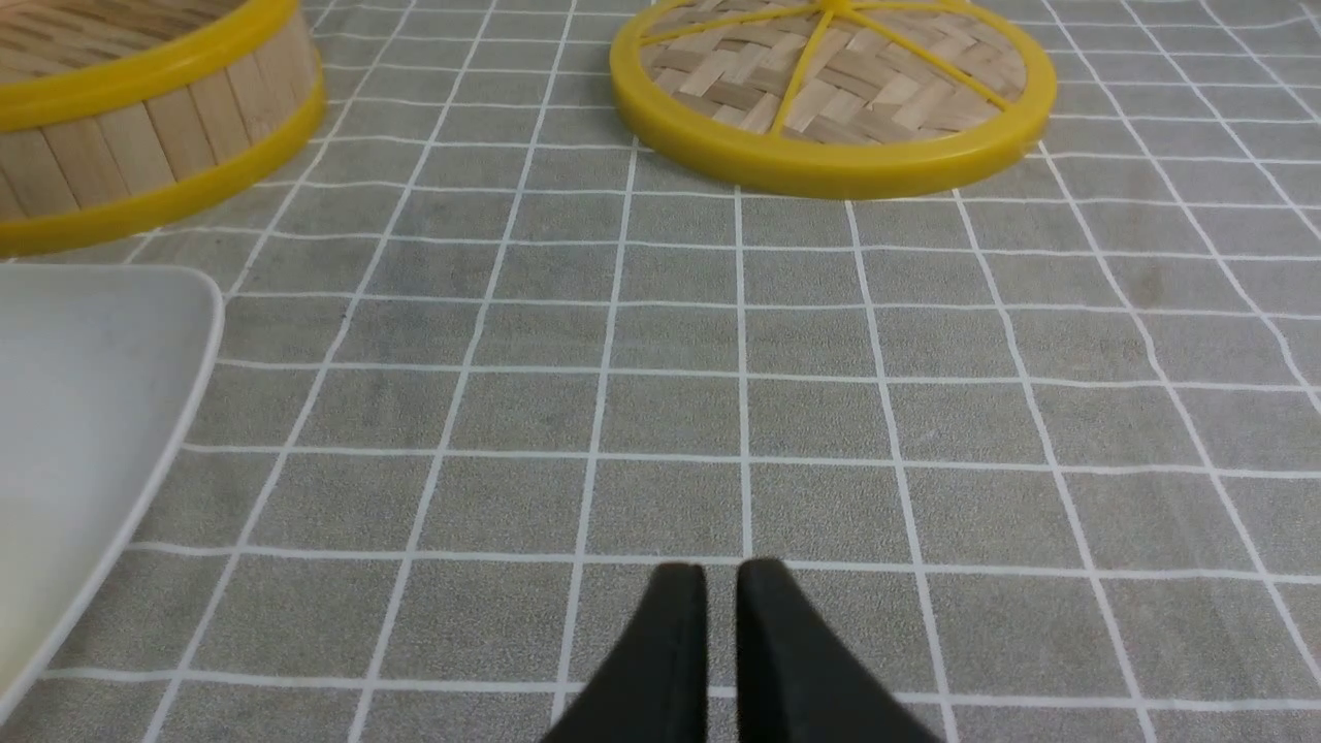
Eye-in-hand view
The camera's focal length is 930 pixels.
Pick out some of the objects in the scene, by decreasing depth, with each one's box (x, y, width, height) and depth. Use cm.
1. round woven bamboo lid: [641, 0, 386, 144]; 44.2 cm
2. yellow bamboo steamer basket: [610, 0, 447, 199]; 43.1 cm
3. yellow bamboo steamer basket: [0, 0, 325, 256]; 36.2 cm
4. white tray: [0, 265, 224, 458]; 31.7 cm

